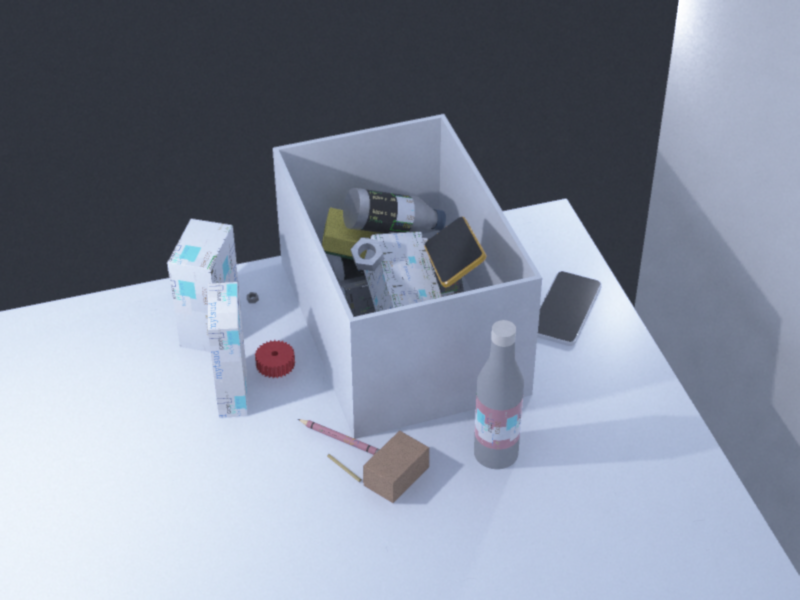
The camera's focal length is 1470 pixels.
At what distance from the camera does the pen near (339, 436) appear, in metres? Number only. 1.98
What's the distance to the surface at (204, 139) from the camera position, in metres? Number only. 3.94
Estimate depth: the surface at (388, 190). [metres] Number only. 2.22
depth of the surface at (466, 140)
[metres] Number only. 3.93
